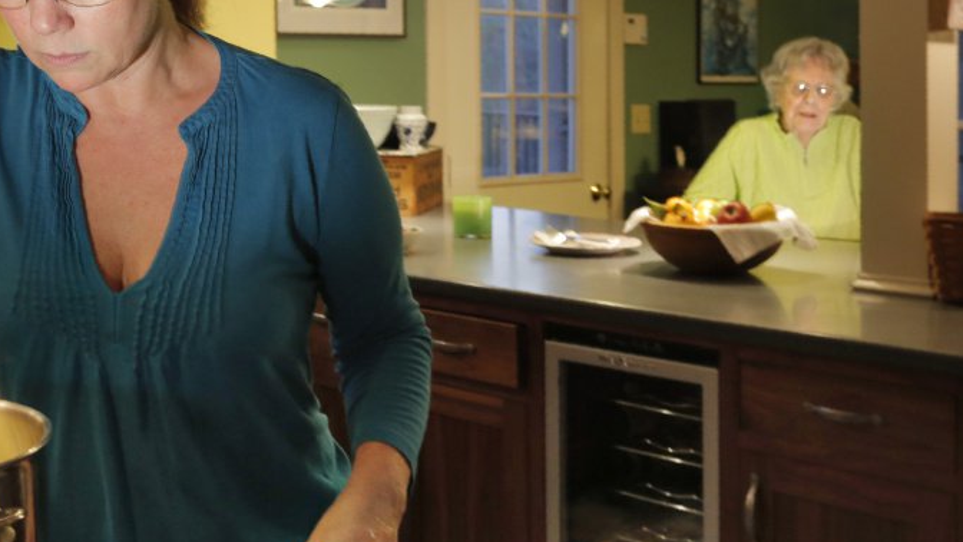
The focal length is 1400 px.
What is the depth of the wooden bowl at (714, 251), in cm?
307.6
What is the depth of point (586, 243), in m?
3.486
